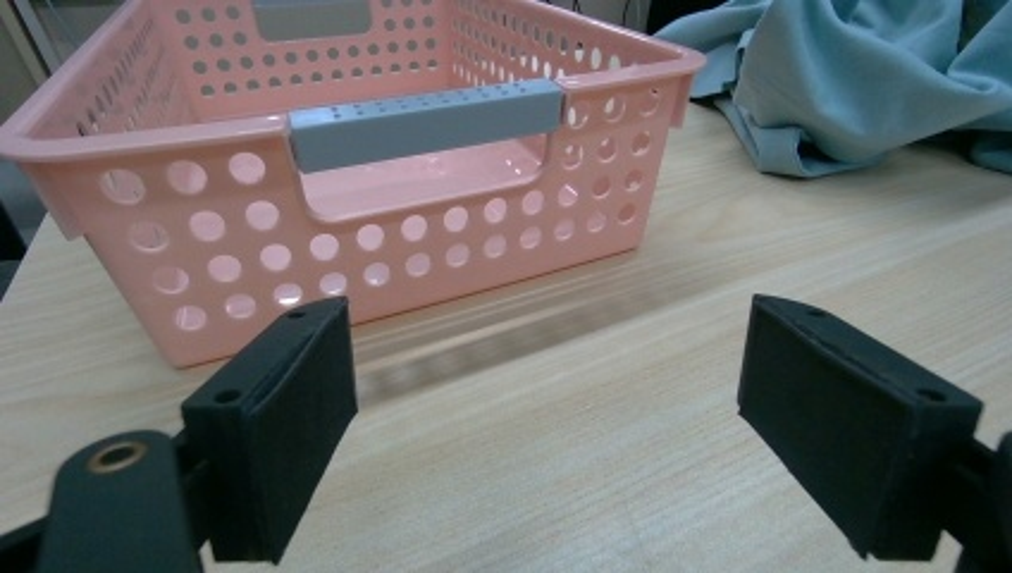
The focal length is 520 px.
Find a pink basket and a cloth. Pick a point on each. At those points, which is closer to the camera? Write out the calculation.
Pink basket: at (149, 139), depth ≈ 12.5 cm
Cloth: at (838, 77), depth ≈ 26.2 cm
Compare the depths: 12.5 < 26.2
Closer: pink basket
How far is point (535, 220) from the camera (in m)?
0.20
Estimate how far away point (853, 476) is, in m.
0.07
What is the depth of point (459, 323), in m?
0.20
